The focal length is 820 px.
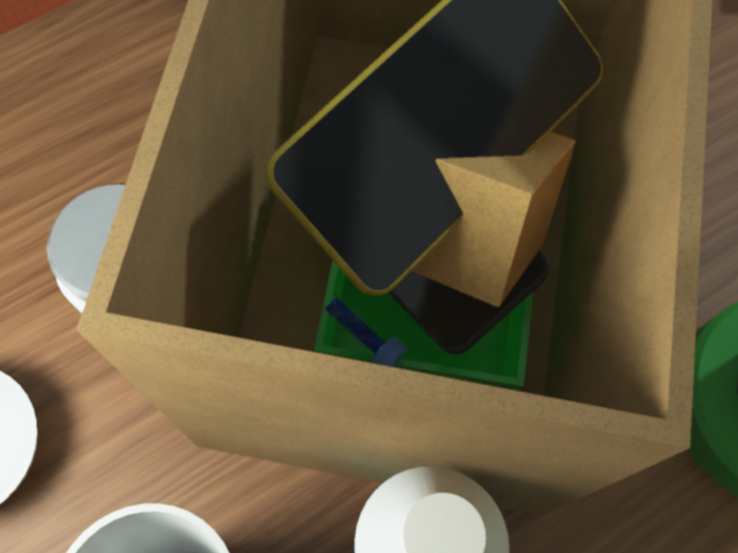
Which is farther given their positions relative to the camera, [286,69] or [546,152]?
[286,69]

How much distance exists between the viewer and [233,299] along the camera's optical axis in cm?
46.2

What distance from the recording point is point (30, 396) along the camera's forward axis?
48.4cm

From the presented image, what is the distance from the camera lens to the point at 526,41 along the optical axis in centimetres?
36.5

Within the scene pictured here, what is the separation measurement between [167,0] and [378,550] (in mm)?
429

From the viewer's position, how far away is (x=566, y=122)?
1.818ft

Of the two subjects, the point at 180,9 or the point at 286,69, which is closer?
the point at 286,69

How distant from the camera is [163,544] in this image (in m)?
0.420

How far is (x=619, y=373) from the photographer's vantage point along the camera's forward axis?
1.077ft

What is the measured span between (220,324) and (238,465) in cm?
8.7

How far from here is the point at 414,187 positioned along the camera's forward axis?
1.152 ft

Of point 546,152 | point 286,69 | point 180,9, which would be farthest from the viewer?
point 180,9

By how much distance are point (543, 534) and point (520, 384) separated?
0.096m

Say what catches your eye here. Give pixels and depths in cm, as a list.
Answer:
- phone (427, 111): 35.1 cm
- bottle (431, 535): 29.8 cm
- bolt (366, 335): 41.9 cm

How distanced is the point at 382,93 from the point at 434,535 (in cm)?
17.7

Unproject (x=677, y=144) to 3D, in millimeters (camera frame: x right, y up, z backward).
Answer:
(115, 49, -307)

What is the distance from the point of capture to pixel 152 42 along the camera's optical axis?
57.7 centimetres

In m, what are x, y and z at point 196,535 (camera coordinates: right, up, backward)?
(-0.083, -0.124, -0.395)
